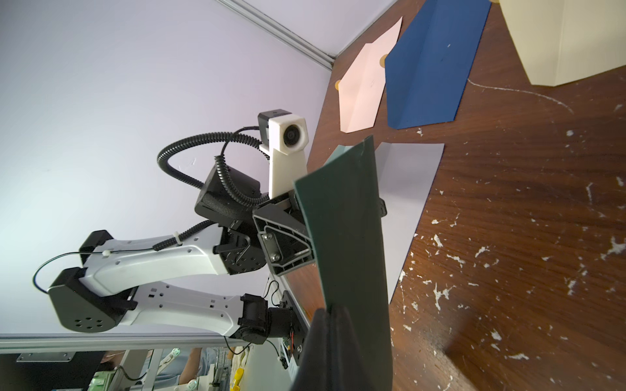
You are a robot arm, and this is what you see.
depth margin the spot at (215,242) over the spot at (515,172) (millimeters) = 103
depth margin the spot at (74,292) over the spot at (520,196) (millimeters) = 82
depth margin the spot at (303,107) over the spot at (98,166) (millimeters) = 217
